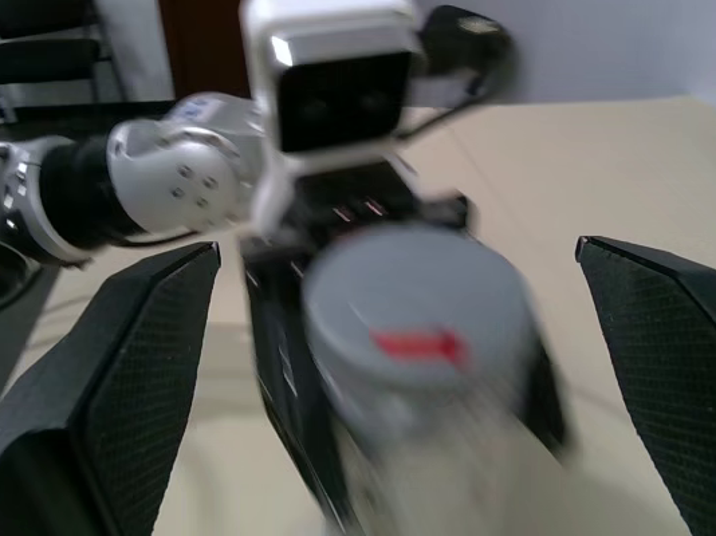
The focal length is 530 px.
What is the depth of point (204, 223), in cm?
27.3
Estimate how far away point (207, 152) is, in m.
0.256
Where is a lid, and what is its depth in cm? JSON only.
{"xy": [414, 304], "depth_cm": 9.6}
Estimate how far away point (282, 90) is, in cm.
14.3
